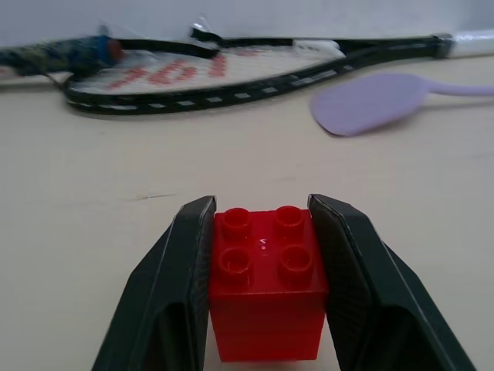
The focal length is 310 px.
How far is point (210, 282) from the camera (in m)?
0.077
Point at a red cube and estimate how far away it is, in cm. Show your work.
Pixel: (266, 285)
Edges: (210, 285), (327, 282)
Size in the image = √((327 − 210)² + (285 − 282)²) = 117 px
Actual size ≈ 2.9 cm
Depth = focal length × actual size ÷ size in the image = 310 × 2.9 ÷ 117 = 7.7 cm
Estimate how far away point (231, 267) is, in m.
0.078
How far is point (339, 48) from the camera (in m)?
0.452
